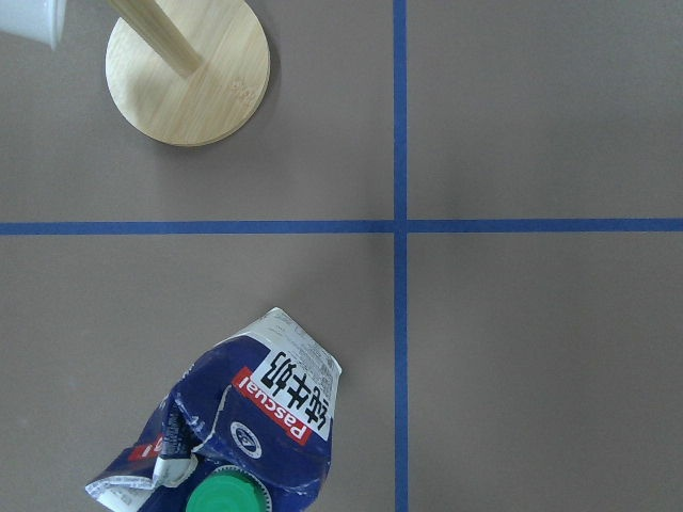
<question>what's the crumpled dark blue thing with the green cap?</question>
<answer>It's a crumpled Pascual milk package.</answer>
<question>Let me check the distance from the point at (51, 88) to the point at (534, 277). (Unit: centimetres) Reply in plain English.</question>
<answer>The 3D distance between the point at (51, 88) and the point at (534, 277) comes to 40.7 cm.</answer>
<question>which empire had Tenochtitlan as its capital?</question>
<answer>The Aztec Empire</answer>
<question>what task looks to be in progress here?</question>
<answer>It isn't clear from this one frame, but it may be picking up or moving the crumpled package.</answer>
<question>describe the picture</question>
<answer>A crumpled blue Pascual milk package with a green cap lies on a grey surface marked with crossing blue lines, with a round wooden base and post at the upper left and part of a white object in the corner.</answer>
<question>What's the range from the camera to the wooden stand at (187, 69)? (Unit: centimetres) Reply in plain English.</question>
<answer>In camera coordinates, the wooden stand at (187, 69) has a depth of 36.8 cm.</answer>
